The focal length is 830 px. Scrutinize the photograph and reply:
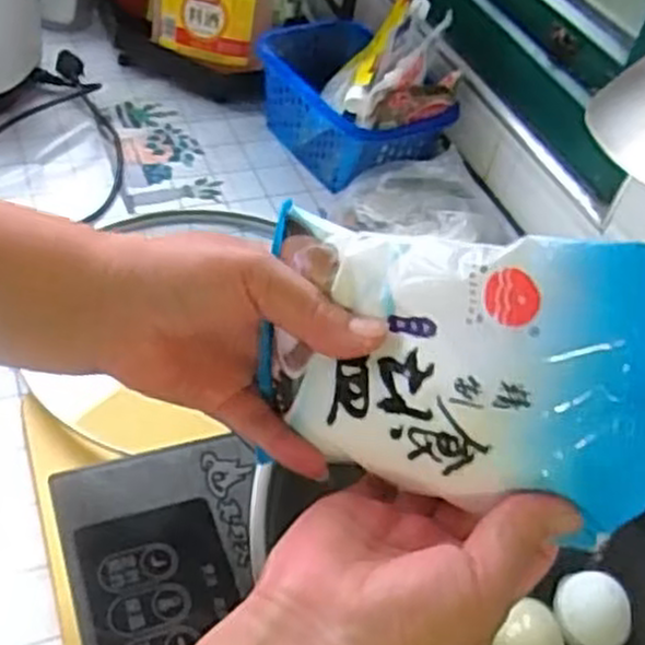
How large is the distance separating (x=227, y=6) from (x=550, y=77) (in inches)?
14.50

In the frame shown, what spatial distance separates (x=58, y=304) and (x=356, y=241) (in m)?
0.12

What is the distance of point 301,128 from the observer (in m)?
0.91

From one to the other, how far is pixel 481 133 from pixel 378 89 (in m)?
0.13

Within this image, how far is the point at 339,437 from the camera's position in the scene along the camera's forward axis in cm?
33.6

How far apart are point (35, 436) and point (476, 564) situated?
442mm

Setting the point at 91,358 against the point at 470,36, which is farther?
the point at 470,36

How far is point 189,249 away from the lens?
326mm

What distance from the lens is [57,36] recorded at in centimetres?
105.1

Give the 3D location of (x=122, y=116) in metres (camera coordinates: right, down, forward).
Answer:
(-0.234, -0.241, 0.951)

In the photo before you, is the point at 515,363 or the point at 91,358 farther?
the point at 91,358

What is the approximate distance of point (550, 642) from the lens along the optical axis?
0.48 meters

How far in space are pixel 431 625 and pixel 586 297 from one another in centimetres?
12.1

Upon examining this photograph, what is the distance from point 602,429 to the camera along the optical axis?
30.2 centimetres

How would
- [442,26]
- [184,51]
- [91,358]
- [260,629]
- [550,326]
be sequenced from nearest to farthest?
1. [260,629]
2. [550,326]
3. [91,358]
4. [442,26]
5. [184,51]

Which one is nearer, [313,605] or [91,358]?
[313,605]

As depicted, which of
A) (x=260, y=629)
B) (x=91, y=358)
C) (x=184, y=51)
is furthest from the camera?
(x=184, y=51)

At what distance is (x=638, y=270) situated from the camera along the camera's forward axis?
0.926 feet

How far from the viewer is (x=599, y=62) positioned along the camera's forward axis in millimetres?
788

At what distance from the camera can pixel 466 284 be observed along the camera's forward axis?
30.7 cm

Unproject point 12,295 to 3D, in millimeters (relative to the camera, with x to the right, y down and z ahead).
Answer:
(-123, -11, 322)

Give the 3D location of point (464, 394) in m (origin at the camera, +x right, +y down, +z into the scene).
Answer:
(0.051, 0.026, 0.308)

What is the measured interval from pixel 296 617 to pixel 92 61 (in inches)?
35.88
